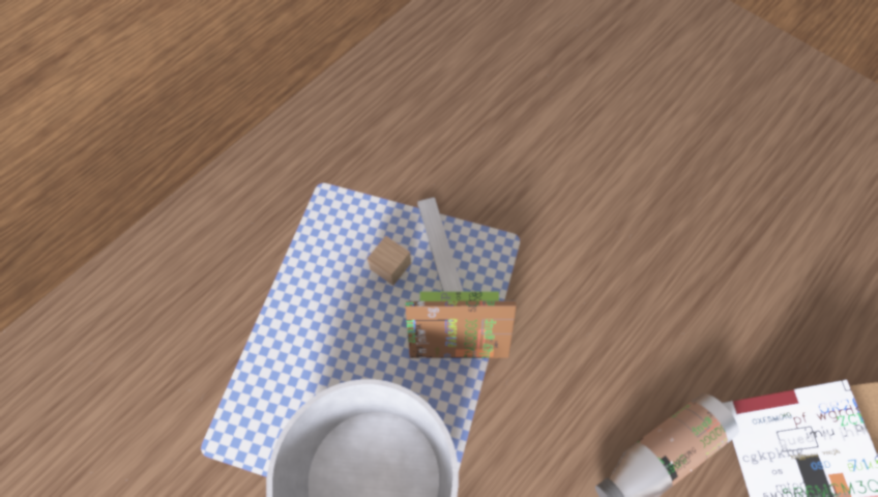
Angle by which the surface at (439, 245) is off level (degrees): 0
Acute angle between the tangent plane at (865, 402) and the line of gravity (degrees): 90
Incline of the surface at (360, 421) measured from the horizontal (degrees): 0
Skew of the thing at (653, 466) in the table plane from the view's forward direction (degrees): 58
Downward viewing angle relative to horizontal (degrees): 66
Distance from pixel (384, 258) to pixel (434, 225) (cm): 7.8
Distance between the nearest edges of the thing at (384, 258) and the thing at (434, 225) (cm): 2.6
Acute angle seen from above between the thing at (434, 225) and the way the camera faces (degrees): 15
